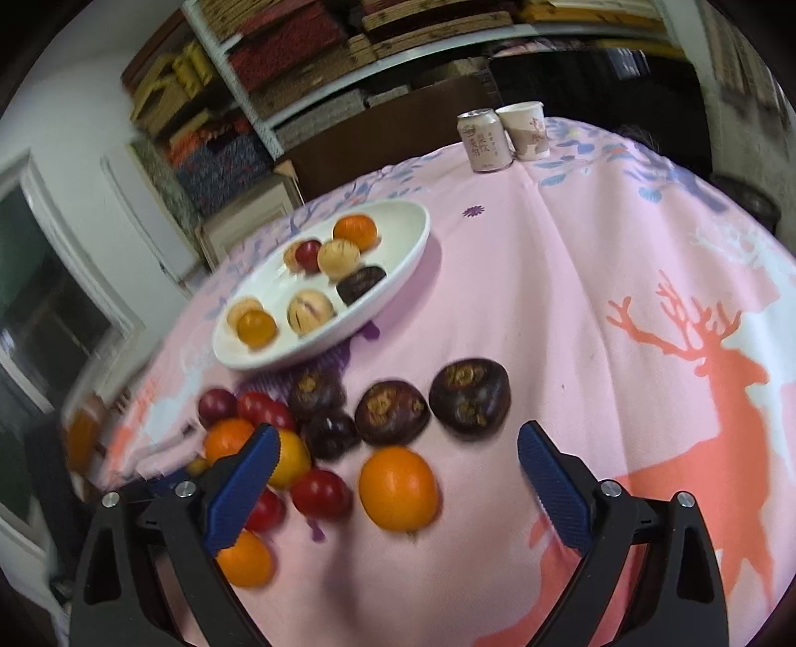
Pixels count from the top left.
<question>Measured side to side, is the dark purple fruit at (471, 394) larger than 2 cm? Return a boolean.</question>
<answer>True</answer>
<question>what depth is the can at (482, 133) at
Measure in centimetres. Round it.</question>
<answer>Approximately 34 cm</answer>
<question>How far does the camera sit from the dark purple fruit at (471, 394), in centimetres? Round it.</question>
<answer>Approximately 14 cm</answer>
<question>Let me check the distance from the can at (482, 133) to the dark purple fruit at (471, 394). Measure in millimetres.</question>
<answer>Approximately 371 mm</answer>
